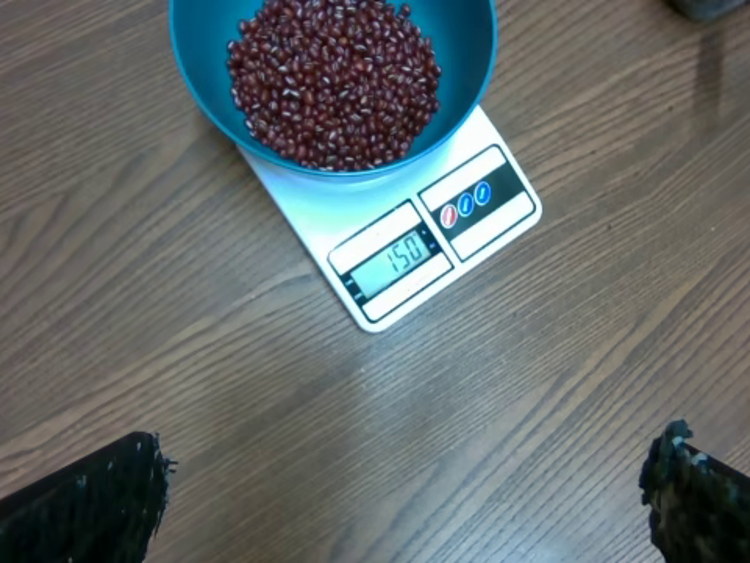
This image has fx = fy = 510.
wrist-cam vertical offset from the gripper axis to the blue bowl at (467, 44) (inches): up: 3
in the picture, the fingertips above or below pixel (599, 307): below
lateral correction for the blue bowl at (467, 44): right
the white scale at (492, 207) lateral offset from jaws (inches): right: 2
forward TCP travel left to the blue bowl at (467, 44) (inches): 10
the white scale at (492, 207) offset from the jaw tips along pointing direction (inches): 10
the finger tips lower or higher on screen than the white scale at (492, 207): lower
